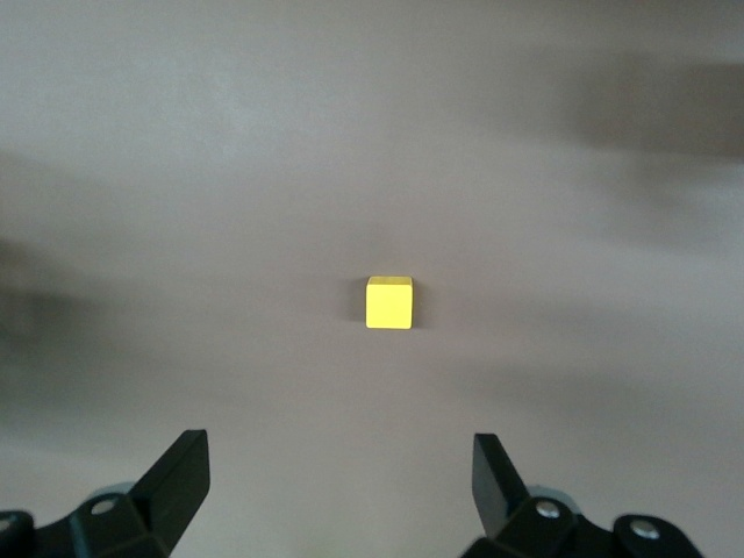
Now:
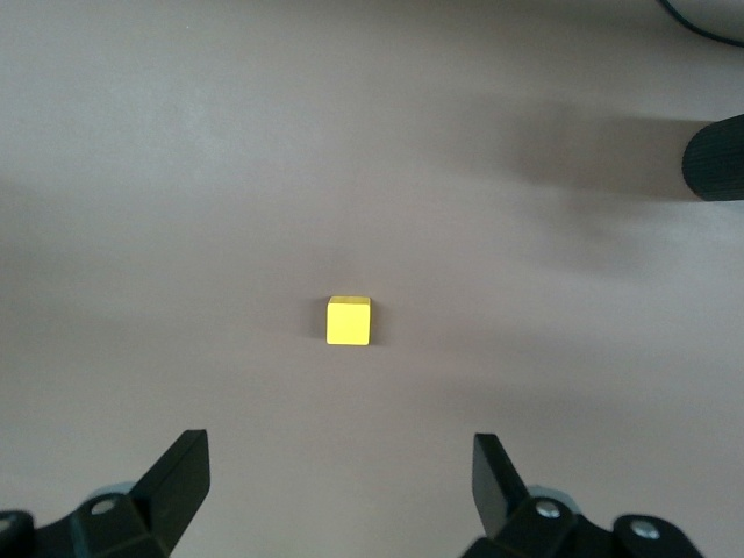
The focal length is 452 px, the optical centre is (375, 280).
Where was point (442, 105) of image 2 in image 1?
[490, 61]
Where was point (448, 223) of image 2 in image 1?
[496, 194]
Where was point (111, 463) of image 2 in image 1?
[151, 446]
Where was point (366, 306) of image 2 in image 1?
[408, 286]
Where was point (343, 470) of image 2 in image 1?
[385, 457]
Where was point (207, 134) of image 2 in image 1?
[235, 105]
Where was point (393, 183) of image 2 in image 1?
[436, 151]
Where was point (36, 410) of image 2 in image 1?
[78, 394]
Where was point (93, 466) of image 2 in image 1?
[135, 449]
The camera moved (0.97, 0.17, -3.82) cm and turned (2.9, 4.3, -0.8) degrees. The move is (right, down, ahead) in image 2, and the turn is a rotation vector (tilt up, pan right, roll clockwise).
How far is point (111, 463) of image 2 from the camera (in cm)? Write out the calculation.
Same point in image 1: (151, 446)
Lens distortion: small
With the camera's turn undone = (151, 446) rotated by (-2.9, -4.3, 0.8) degrees = (99, 477)
Disparity in y = 477 - 463 = 14 px
Pixels from centre = 477 - 280 = 197 px
Depth = (focal length * move down - pixels from centre * move ahead) / disparity = (452 * 0.17 - 197 * (-3.82)) / 14 = (76.84 - (-752.54)) / 14 = 829.38 / 14 = 59.2 cm
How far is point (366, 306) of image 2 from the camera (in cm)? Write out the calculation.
Same point in image 1: (408, 286)
Lens distortion: small
With the camera's turn undone = (408, 286) rotated by (-2.9, -4.3, 0.8) degrees = (374, 309)
Disparity in x = 374 - 366 = 8 px, too small to triangulate
Depth: about 51.8 cm
